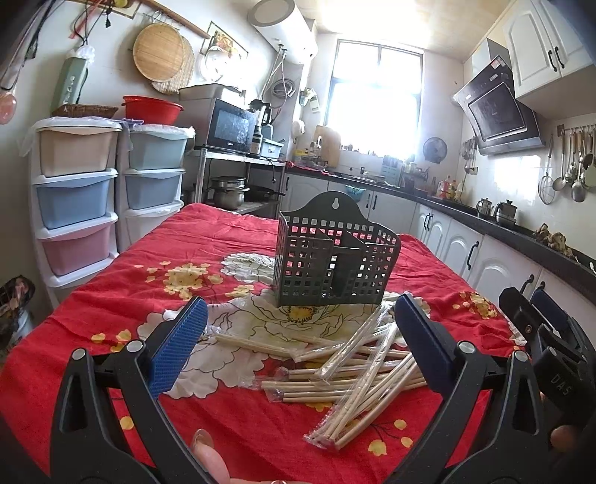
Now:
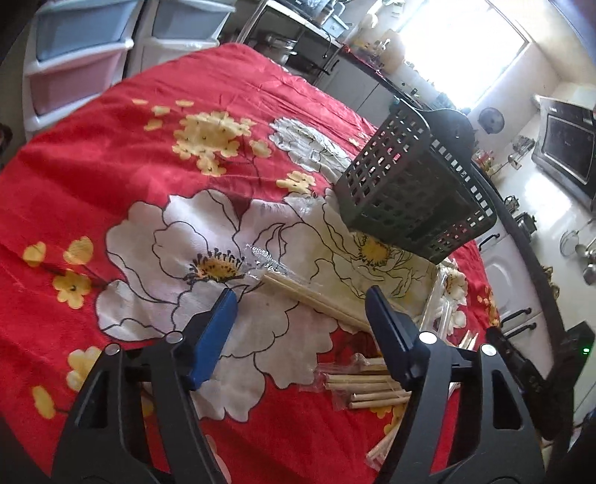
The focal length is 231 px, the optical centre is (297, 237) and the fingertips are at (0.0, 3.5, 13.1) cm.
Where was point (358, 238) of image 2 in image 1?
[284, 309]
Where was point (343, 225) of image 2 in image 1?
[270, 305]
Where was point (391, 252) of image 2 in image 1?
[315, 310]
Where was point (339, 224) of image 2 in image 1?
[267, 305]
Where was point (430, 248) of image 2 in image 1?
[360, 294]
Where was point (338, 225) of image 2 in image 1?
[266, 306]
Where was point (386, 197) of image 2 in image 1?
[291, 277]
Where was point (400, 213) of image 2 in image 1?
[309, 282]
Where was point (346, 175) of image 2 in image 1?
[274, 276]
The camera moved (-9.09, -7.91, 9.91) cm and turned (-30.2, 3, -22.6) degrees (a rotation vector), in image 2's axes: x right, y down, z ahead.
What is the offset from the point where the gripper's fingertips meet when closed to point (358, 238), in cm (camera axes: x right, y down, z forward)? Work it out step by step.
Same point in image 1: (284, 309)
Lens distortion: small
Corrected for the turn = (284, 309) rotated by (30.2, -3, 22.6) degrees = (270, 174)
Parallax in x = 270 - 358 = -88 px
Pixels from centre = 270 - 297 = -27 px
Depth = (focal length · move right - pixels from centre · move ahead) / parallax = (231 · (-9.09) - (-27) · 9.91) / (-88) = (-2099.79 - (-267.57)) / (-88) = -1832.22 / (-88) = 20.8 cm
Right of the camera = (x - centre x) · depth / focal length = (358 - 297) · 20.8 / 231 = 5.5 cm
Down from the camera = (y - centre y) · depth / focal length = (238 - 237) · 20.8 / 231 = 0.1 cm
Offset = (right, down, depth) - fingertips = (5.5, 0.1, 20.8) - (0.0, 3.5, 13.1) = (5.5, -3.4, 7.7) cm
Between the fingers? no
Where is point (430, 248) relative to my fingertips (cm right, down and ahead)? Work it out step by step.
Same point in image 1: (360, 294)
Lens distortion: too large to triangulate
Depth by eye ≈ 24.6 cm
Right of the camera ≈ 16.1 cm
Down from the camera ≈ 1.3 cm
Offset = (right, down, depth) - fingertips = (16.1, 1.3, 24.6) - (0.0, 3.5, 13.1) = (16.1, -2.2, 11.5) cm
Between the fingers? no
